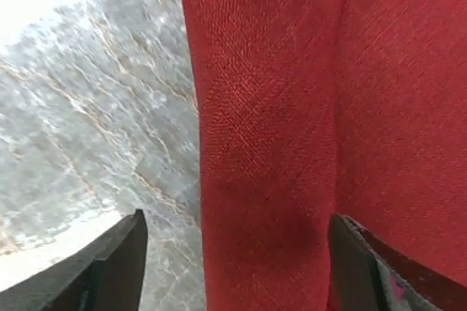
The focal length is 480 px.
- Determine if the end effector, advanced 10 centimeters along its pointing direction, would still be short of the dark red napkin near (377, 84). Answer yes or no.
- No.
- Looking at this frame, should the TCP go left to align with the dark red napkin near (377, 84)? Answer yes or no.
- No.
